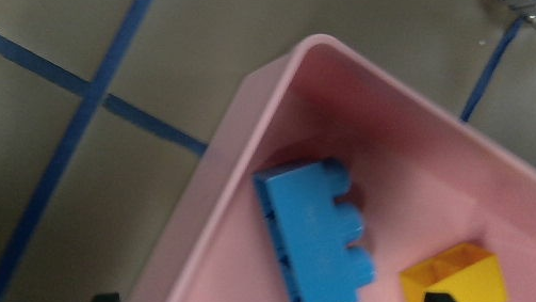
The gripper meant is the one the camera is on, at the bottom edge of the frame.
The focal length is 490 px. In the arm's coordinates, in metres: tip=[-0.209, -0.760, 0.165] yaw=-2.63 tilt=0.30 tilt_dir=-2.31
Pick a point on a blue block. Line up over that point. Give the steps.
Blue block: at (312, 229)
Going straight down, the gripper lands at: (185, 208)
Offset right in the image ≈ 0.074 m
Offset up in the image ≈ -0.012 m
Image right, in the arm's axes = (cos(yaw), sin(yaw)) = (cos(-2.63), sin(-2.63)) = (-0.872, -0.490)
Image up, in the arm's axes = (-sin(yaw), cos(yaw)) = (0.490, -0.872)
Move = offset right × image right + offset up × image up = 0.074 × (-0.872, -0.490) + (-0.012) × (0.490, -0.872) = (-0.070, -0.026) m
Target = tip + move = (-0.209, -0.760) + (-0.070, -0.026) = (-0.279, -0.786) m
Length of the move = √((-0.070)² + (-0.026)²) = 0.075 m
Lined up before moving (within 0.02 m)? 0.075 ≥ 0.02, so no
